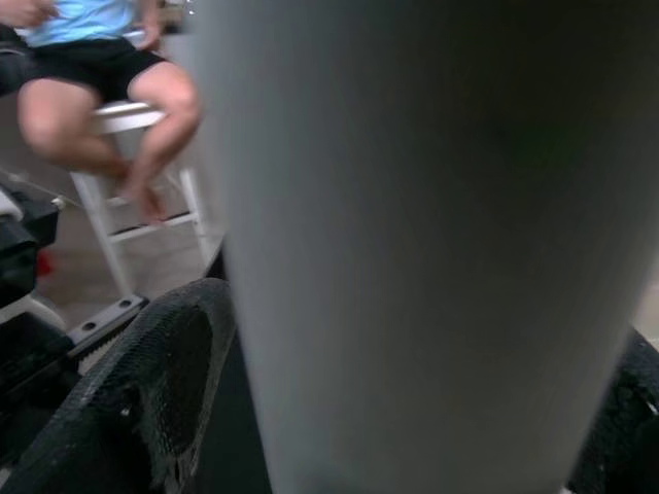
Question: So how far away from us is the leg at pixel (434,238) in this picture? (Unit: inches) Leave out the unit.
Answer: 2.2

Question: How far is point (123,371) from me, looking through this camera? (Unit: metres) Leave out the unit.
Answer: 0.073

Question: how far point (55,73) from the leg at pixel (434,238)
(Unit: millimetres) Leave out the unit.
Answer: 1204

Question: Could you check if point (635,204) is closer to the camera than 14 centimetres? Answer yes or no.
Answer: Yes

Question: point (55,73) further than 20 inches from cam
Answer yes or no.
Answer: Yes

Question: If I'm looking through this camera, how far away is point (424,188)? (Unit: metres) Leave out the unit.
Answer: 0.057

